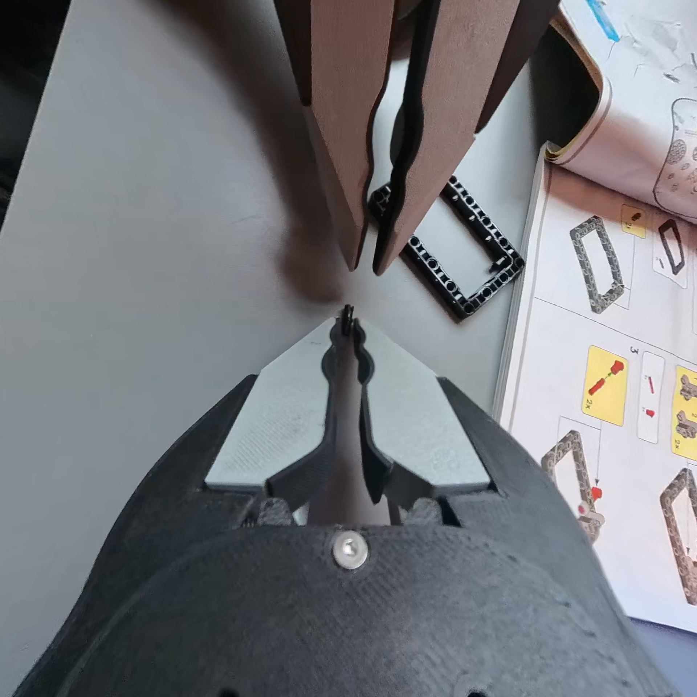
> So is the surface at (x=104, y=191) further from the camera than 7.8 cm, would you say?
Yes
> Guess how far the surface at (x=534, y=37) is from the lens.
9.3 cm
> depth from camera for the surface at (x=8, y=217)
13.1 cm
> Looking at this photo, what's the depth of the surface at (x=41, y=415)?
12.1 cm
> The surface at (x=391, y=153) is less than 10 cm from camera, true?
No
